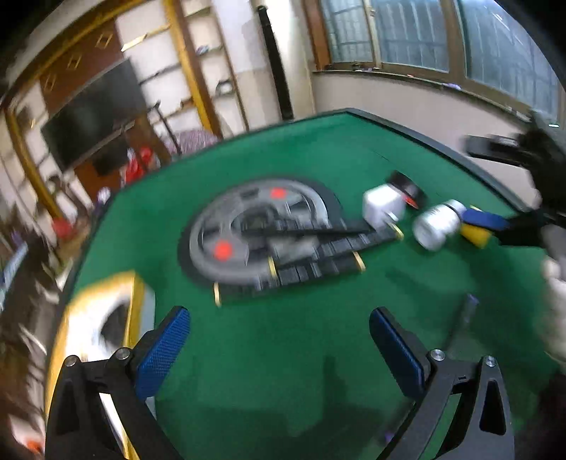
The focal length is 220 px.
What's the distance to the surface at 367,287 from the camera position? A rough figure will do. -> around 194 mm
how far away is the surface at 384,148 from the surface at 141,252
A rough figure will do. -> around 499 mm
distance from camera to the surface at 168,278? A rough figure will do. -> around 254 mm
What's the depth of the surface at 141,252 in this frame? A rough figure will do. -> around 307 mm
Guess how far the surface at 348,159 is from the lens. A rough figure will do. -> around 369 mm
Compute the norm of the vector from the surface at 348,159 to the surface at 124,198. A rough figure will do. -> around 591 mm
What's the depth of the surface at 282,99 in this frame? A rough figure will do. -> around 1584 mm
what is distance of the surface at 124,198 to the camera
A rough figure will do. -> around 503 mm
